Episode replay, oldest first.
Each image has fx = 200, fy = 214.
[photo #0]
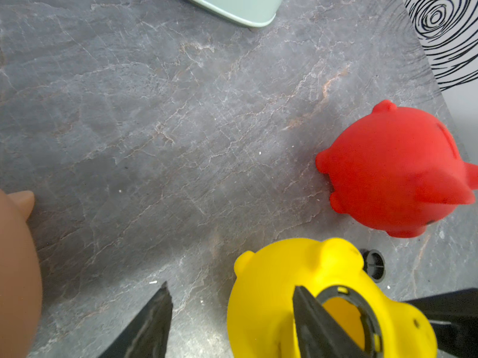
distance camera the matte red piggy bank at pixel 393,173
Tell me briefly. I'd say 174 mm.
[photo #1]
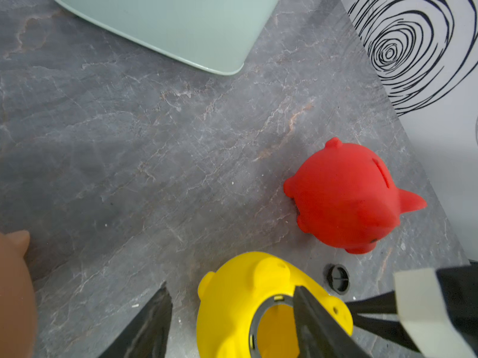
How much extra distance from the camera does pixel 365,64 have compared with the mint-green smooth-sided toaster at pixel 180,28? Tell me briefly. I'd say 280 mm.
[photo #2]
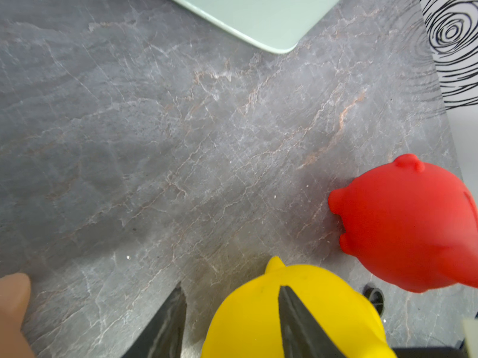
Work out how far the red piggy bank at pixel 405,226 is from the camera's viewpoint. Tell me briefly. 174 mm.
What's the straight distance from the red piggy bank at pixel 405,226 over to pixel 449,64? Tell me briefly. Just about 498 mm.
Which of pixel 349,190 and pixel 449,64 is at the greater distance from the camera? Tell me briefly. The more distant is pixel 449,64.
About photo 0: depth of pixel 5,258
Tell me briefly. Roughly 76 mm from the viewpoint.
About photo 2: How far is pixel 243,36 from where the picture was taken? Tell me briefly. It's roughly 179 mm from the lens.
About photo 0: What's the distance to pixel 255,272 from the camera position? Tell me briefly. 129 mm, roughly.
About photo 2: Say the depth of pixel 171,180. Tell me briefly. Close to 158 mm.
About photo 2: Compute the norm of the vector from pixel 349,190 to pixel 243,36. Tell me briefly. Roughly 177 mm.
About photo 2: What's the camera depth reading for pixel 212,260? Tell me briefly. I'd estimate 168 mm.
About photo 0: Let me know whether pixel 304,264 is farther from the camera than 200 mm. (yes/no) no
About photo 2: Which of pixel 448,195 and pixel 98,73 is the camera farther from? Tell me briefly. Pixel 448,195 is further.
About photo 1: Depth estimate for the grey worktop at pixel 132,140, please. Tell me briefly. 207 mm or so.
